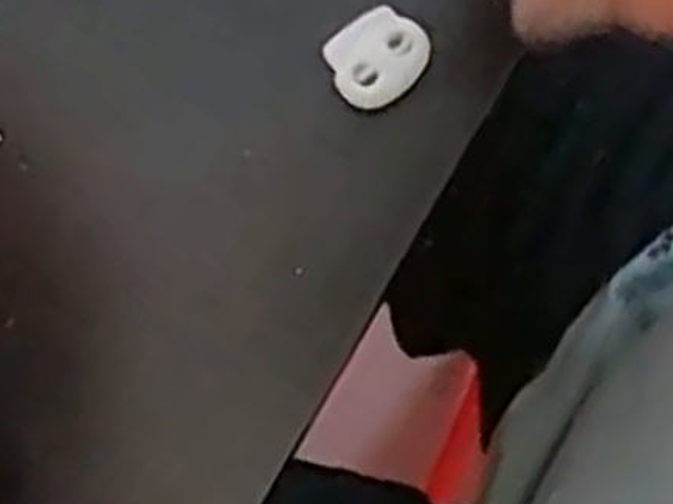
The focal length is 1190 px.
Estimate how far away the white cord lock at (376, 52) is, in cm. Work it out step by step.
Endpoints: (335, 91), (423, 27)
Actual size ≈ 2.4 cm
Apparent size = √((423 − 335)² + (91 − 27)²) = 109 px
Depth = focal length × actual size ÷ apparent size = 1190 × 2.4 ÷ 109 = 26.2 cm
